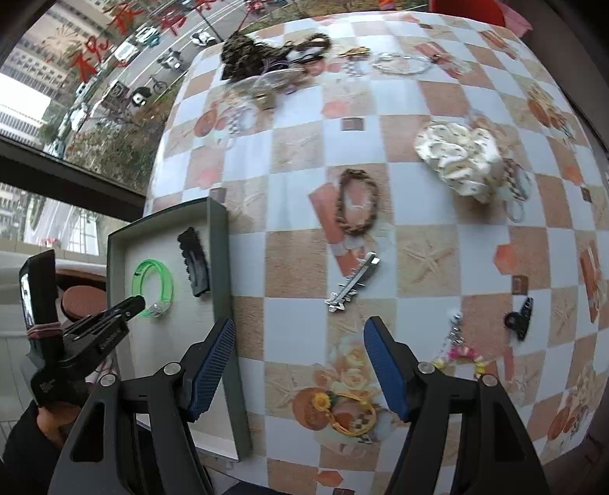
Input: Distance from camera to the checkered tablecloth at pixel 420,248: does it exceed 40 cm? Return a boolean.
Output: False
Input: Work out how far the cream scrunchie at pixel 459,161 is from the camera's viewpoint. (Unit: cm) Just the number.
Output: 16.1
Input: In this picture, how far from the camera is the silver hair clip at pixel 352,284? (Unit: cm) Just the number.
Output: 20.9
Input: What's the distance from my viewpoint to pixel 242,377? (Unit: cm) Just the number.
Output: 22.3
Input: What depth would a depth sensor at the camera report for the black hair clip at pixel 194,262? (Unit: cm) Just the number.
Output: 24.9
Input: Judging by depth only, is pixel 304,68 nearer to the viewer than the grey-green box at pixel 221,268? Return a boolean.
Output: False
Input: Which object lies further away from the lens, pixel 411,175 or pixel 180,268?
Output: pixel 180,268
